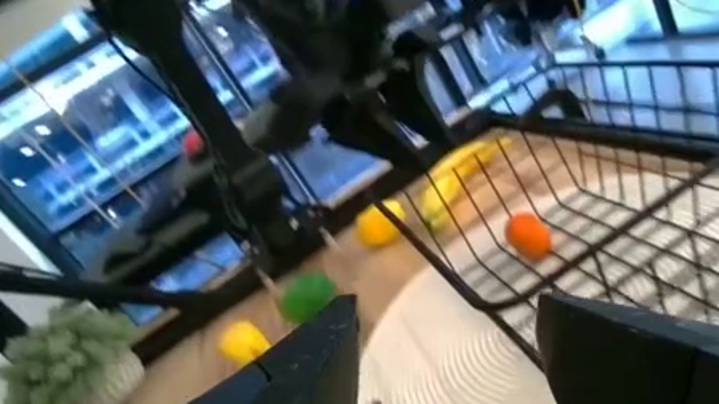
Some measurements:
the spot at pixel (236, 127) depth estimate - 28 inches
nearest to cam (the spot at pixel (474, 379)|the spot at pixel (183, 103)) - the spot at pixel (474, 379)
the spot at pixel (549, 212) → the spot at pixel (522, 255) length - 3 inches
farther one between the spot at pixel (549, 212) and the spot at pixel (32, 77) - the spot at pixel (32, 77)
